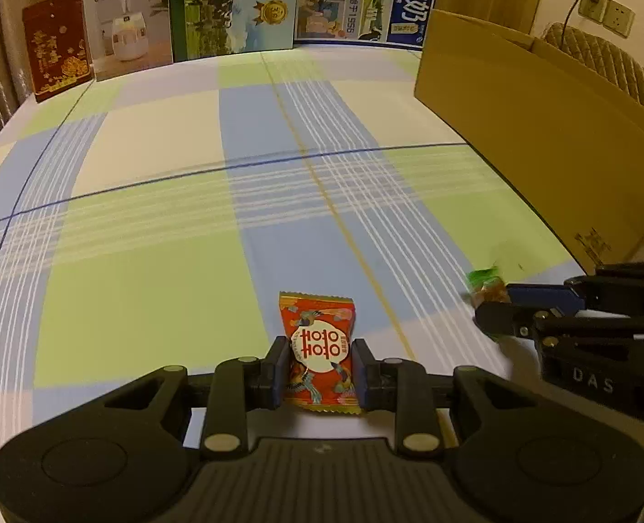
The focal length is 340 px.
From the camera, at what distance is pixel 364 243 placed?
23.0 cm

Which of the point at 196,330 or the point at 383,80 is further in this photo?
the point at 383,80

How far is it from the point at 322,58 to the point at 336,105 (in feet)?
0.61

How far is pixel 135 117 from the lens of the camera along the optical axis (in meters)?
0.33

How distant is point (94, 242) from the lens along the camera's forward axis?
208mm

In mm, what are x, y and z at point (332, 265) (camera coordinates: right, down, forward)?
(7, 2, 214)

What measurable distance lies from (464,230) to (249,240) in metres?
0.16

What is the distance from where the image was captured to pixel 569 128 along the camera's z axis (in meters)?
0.21

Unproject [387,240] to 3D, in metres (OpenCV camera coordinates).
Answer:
(0.045, -0.014, 0.233)

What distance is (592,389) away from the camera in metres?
0.09

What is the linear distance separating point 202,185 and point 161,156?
0.07m

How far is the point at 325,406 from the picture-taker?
0.14 metres

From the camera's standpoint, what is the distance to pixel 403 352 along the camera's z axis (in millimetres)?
178

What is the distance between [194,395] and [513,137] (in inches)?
12.92

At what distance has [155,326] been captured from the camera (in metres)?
0.17

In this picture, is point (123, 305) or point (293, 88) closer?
point (123, 305)

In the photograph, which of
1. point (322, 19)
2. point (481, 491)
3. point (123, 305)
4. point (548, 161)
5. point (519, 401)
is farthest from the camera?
point (322, 19)

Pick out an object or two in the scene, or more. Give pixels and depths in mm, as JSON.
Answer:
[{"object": "checked tablecloth", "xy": [148, 257], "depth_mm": 205}, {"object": "red snack packet", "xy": [319, 352], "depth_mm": 149}]
